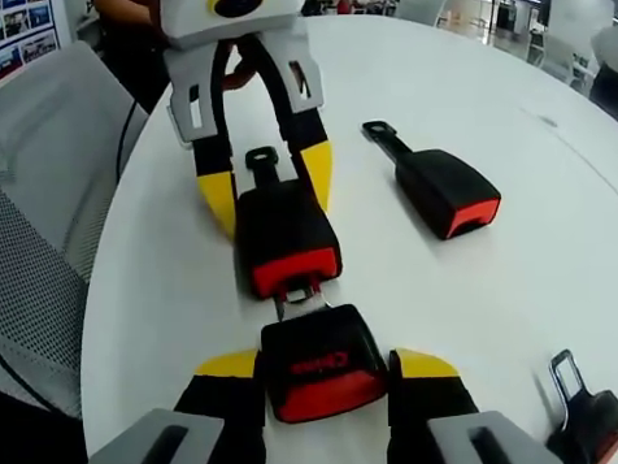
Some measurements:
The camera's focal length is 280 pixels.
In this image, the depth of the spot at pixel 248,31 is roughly 0.128 m.
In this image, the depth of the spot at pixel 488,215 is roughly 0.163 m.
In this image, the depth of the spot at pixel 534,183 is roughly 0.206 m.
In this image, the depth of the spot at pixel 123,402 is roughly 0.109 m.
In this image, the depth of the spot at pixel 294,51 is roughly 0.148 m.
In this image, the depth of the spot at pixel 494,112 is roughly 0.319 m.
